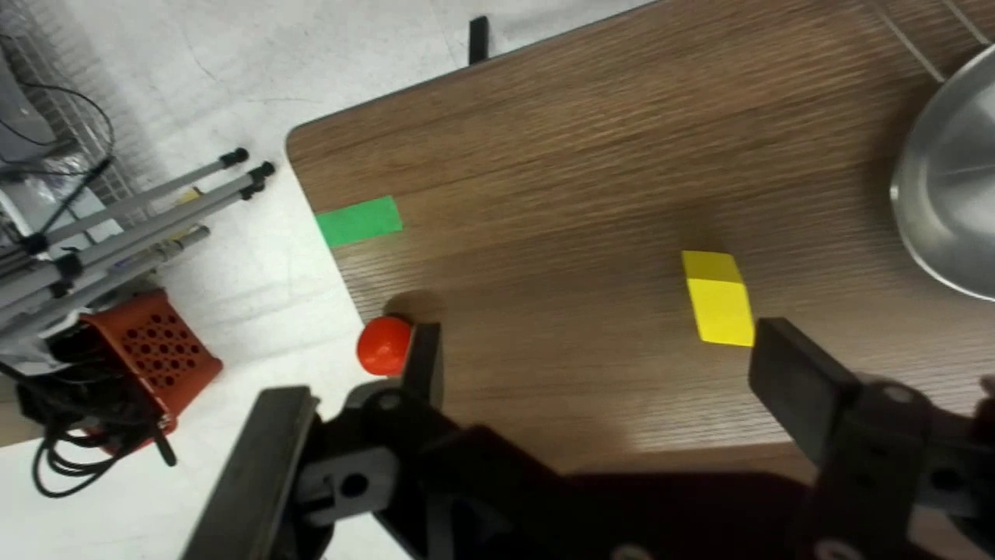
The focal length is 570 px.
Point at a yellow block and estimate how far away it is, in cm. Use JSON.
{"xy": [717, 299], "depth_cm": 30.3}
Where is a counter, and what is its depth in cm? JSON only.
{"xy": [544, 171], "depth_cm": 33.5}
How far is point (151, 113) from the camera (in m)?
1.179
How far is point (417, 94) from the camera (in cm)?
33.3
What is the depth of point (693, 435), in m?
0.382
